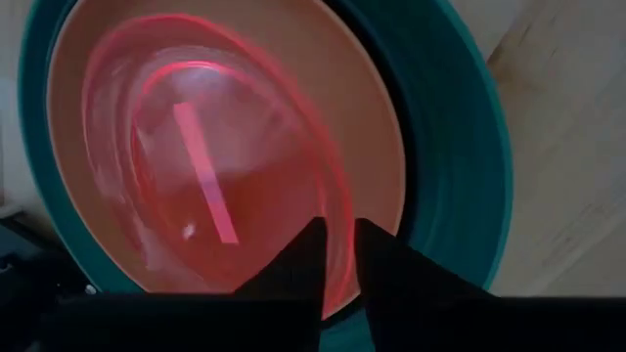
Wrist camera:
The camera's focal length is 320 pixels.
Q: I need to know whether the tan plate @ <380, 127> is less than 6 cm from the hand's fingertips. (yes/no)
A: Yes
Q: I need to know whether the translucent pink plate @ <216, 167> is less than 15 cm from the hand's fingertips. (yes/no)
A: Yes
